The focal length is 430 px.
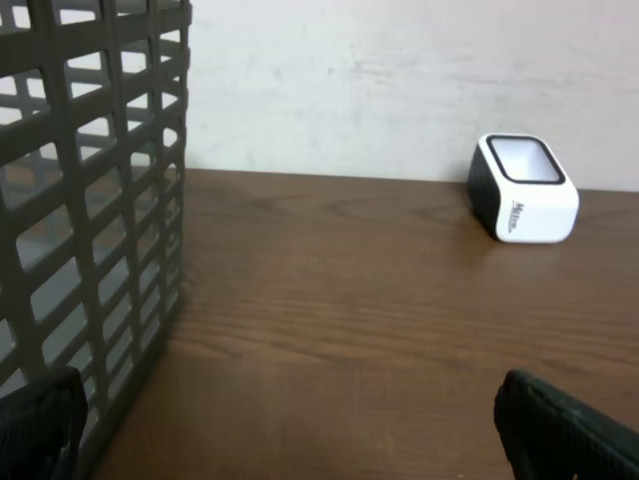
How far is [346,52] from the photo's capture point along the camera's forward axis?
0.53 meters

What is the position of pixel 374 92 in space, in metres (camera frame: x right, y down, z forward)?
(0.069, -0.185, 0.551)

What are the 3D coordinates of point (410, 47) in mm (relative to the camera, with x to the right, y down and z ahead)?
(108, -231, 526)

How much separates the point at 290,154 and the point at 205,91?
0.448 ft

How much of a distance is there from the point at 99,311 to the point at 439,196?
47.9 cm

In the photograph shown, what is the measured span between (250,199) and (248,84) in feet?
0.48

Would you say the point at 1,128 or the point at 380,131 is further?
the point at 380,131

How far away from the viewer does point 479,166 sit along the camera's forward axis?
513mm

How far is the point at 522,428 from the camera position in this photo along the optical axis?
0.288 ft

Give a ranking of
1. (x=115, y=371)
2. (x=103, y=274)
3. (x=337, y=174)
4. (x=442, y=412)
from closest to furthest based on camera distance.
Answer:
(x=103, y=274), (x=115, y=371), (x=442, y=412), (x=337, y=174)

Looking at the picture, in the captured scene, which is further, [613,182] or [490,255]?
[613,182]

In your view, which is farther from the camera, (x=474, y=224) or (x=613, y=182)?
(x=613, y=182)

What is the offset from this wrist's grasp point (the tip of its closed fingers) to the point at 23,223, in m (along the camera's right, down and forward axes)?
(-0.082, -0.039, 0.029)

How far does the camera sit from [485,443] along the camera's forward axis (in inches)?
10.86

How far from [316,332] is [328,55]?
0.35m

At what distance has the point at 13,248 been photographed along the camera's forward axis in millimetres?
123

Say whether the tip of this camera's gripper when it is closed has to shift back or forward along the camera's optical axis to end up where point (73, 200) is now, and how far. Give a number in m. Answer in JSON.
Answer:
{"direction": "forward", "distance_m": 0.053}

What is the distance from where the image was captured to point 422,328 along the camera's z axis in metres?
0.36

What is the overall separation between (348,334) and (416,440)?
96mm

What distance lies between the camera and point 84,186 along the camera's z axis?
5.99 inches

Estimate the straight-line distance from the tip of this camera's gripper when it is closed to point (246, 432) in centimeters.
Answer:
19.1

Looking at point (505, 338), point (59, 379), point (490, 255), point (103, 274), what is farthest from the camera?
point (490, 255)

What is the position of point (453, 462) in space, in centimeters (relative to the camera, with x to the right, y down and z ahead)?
(7.9, 13.2, 26.2)

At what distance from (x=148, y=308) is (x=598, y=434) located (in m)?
0.24

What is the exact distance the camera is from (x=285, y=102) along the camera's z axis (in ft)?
1.81

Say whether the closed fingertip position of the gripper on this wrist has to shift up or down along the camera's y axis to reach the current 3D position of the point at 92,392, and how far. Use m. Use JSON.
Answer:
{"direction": "down", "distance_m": 0.040}

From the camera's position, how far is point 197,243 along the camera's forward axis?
1.425ft
